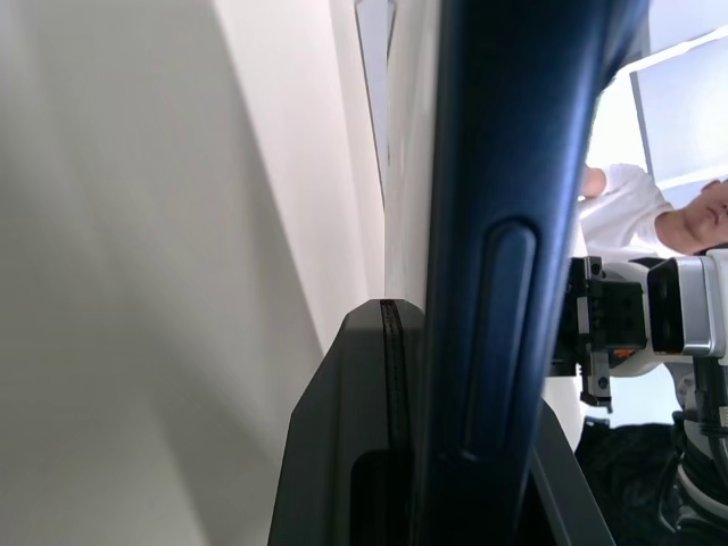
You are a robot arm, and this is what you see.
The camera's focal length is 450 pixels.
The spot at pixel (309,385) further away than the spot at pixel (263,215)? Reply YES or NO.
NO.
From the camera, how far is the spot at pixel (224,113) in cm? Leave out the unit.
14
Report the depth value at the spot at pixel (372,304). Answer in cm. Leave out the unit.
8
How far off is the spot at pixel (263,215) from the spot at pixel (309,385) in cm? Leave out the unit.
9
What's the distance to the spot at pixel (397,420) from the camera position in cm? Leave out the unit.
6
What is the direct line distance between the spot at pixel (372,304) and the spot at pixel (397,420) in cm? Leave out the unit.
3
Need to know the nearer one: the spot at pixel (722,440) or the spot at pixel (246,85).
spot at pixel (246,85)
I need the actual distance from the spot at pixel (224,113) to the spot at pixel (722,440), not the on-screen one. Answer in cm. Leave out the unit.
32
